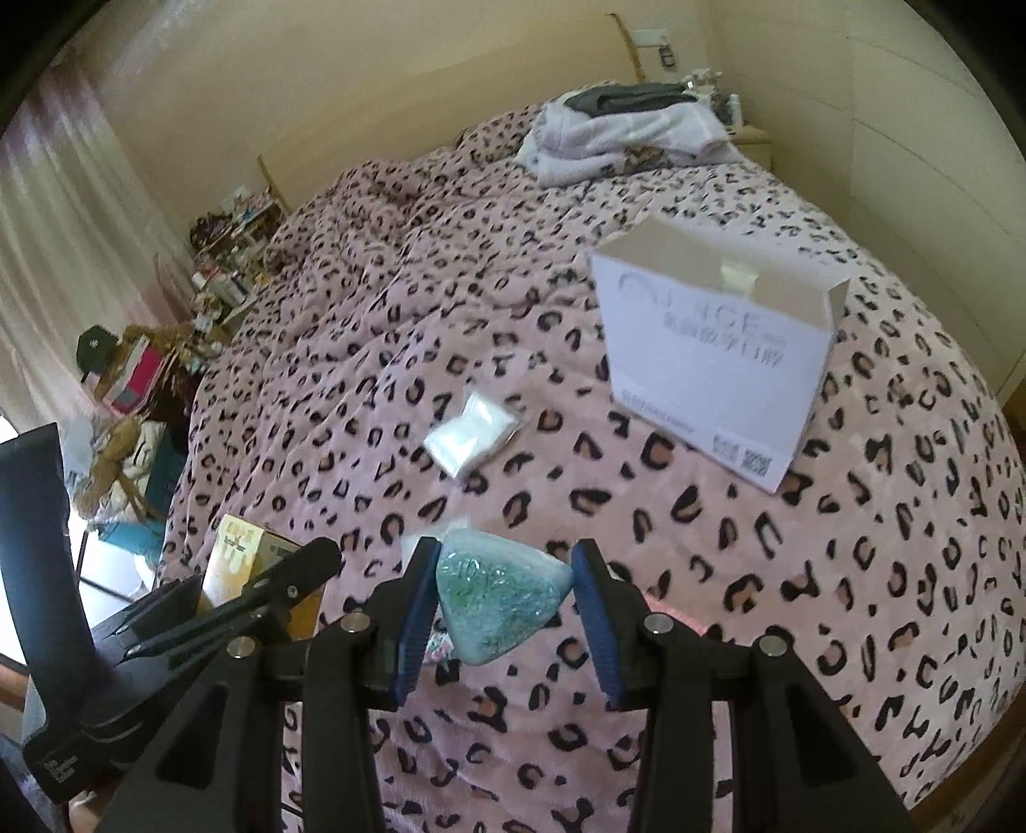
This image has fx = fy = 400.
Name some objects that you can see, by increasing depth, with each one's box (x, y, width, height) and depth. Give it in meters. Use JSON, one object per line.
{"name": "yellow box", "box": [198, 515, 125, 124], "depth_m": 0.138}
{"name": "white paper box", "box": [591, 217, 260, 274], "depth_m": 0.238}
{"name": "white plastic packet", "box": [423, 392, 96, 87], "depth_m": 0.424}
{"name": "folded white blanket", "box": [516, 91, 225, 96], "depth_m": 0.703}

